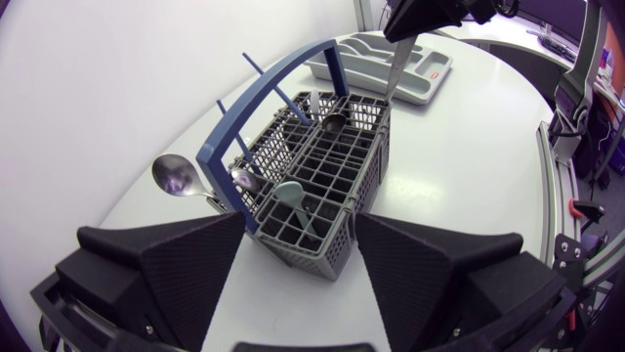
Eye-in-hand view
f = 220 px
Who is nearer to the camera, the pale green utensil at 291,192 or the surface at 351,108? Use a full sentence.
Of the pale green utensil at 291,192 and the surface at 351,108, the camera is closer to the pale green utensil at 291,192.
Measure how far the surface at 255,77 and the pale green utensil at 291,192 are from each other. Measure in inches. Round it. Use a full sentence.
A straight line from the surface at 255,77 to the pale green utensil at 291,192 would be 26in long.
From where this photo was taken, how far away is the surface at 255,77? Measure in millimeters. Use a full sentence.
In this image, the depth of the surface at 255,77 is roughly 735mm.
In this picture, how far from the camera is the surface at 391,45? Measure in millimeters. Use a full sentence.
In camera coordinates, the surface at 391,45 has a depth of 615mm.
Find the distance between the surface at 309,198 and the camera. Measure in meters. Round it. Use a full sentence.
The surface at 309,198 sits 0.20m from the camera.
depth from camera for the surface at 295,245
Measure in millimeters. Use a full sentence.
The surface at 295,245 lies at roughly 169mm from the camera.
